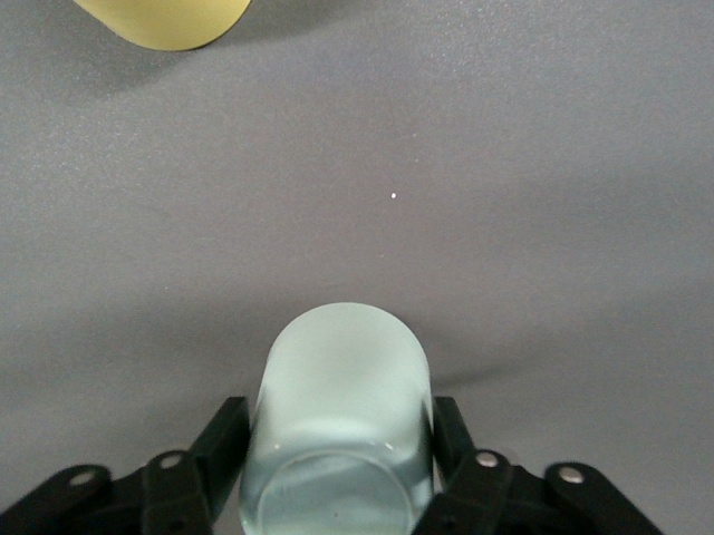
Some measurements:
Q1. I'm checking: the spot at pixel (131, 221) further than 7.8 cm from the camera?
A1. Yep.

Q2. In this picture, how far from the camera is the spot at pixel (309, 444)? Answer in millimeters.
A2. 116 mm.

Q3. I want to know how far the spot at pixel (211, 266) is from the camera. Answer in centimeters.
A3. 18.9 cm.

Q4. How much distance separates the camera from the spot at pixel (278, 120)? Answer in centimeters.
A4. 17.6 cm.

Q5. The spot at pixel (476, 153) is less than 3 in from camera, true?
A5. Nope.

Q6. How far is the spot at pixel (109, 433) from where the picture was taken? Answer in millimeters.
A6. 206 mm.

